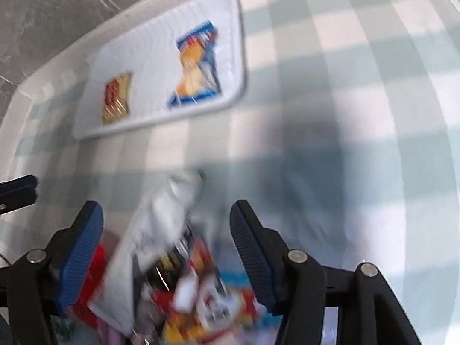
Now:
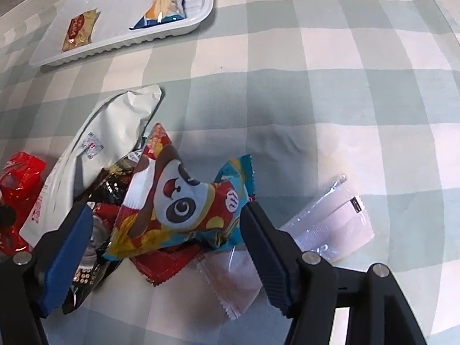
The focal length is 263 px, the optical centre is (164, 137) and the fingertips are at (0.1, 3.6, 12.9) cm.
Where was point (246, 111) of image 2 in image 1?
[282, 199]
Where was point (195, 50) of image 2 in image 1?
[230, 126]
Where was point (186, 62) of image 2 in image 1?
[223, 140]
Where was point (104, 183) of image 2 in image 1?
[156, 271]
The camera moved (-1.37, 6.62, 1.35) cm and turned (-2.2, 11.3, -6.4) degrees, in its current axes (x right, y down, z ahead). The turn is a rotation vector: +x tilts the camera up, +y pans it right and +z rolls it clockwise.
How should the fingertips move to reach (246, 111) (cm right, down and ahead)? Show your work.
Same point in image 1: (282, 199)
Lens distortion: too large to triangulate
Estimated depth ~ 18.7 cm
Right of the camera ~ 6.0 cm
Down from the camera ~ -1.9 cm
Offset = (right, down, depth) - fingertips = (6.0, -1.9, 18.7) - (0.1, 3.6, 12.9) = (5.9, -5.5, 5.8) cm
Would the fingertips close on that exact spot? no
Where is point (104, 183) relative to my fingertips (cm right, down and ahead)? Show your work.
Same point in image 1: (156, 271)
Lens distortion: too large to triangulate
Estimated depth ~ 17.8 cm
Right of the camera ~ -4.2 cm
Down from the camera ~ 3.2 cm
Offset = (right, down, depth) - fingertips = (-4.2, 3.2, 17.8) - (0.1, 3.6, 12.9) = (-4.3, -0.4, 4.9) cm
Would the fingertips close on that exact spot? no
